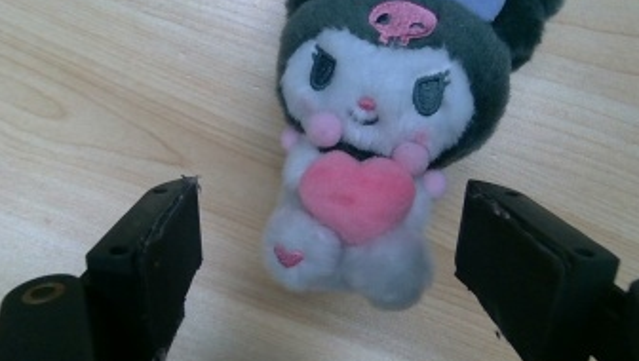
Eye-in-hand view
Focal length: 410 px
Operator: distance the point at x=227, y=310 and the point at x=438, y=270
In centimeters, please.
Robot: 8.4
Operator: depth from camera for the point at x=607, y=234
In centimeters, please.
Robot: 17.3
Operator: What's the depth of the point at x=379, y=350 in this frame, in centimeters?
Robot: 16.1
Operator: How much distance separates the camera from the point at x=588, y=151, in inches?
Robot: 6.8
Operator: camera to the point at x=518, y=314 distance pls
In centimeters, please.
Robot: 8.0
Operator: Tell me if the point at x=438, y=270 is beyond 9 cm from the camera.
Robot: yes
